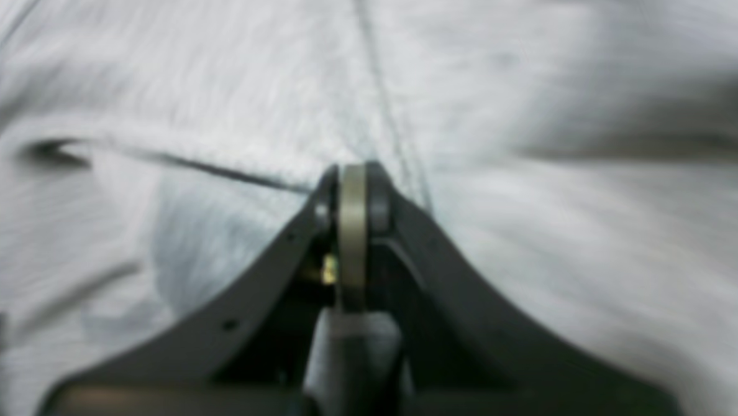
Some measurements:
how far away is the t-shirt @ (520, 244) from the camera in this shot About 108mm.
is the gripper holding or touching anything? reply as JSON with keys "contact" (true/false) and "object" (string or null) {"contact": true, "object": "light grey fabric"}
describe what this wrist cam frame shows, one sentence A blurry close-up of a dark gripper with its fingertips together over wrinkled light grey fabric that has a seam or fold line running through it.
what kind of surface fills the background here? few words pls Rumpled light grey fabric
